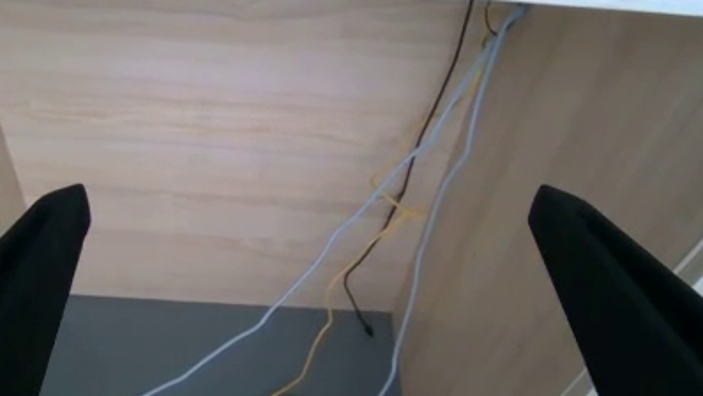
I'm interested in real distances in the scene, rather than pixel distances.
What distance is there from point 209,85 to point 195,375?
59.7 centimetres

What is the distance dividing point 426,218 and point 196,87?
0.48m

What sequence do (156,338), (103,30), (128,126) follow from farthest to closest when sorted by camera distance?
(156,338), (128,126), (103,30)

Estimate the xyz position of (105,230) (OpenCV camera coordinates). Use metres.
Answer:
(-0.480, 0.065, 1.122)

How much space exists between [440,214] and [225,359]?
52.7 cm

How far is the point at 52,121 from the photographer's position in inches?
36.90

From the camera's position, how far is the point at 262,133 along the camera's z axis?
988 millimetres

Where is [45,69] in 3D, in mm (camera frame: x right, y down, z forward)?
(-467, -197, 875)

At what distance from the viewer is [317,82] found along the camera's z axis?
0.93 metres

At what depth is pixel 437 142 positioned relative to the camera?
101.6 centimetres

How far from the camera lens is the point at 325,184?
1.07m

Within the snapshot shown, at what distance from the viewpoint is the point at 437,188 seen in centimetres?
108.7

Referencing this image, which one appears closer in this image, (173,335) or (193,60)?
(193,60)

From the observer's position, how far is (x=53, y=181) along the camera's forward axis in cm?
103.5

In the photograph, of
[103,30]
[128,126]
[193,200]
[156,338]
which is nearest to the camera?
[103,30]

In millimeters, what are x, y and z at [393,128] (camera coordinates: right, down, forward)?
(66, -112, 1001)

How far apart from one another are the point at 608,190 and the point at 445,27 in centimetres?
37.2

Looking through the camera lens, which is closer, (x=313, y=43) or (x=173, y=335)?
(x=313, y=43)

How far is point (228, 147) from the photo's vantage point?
100.4 cm

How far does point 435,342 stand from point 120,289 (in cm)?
67.4

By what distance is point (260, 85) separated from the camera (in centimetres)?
92.5

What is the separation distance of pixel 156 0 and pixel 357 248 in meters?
0.60

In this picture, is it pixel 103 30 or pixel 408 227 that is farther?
pixel 408 227
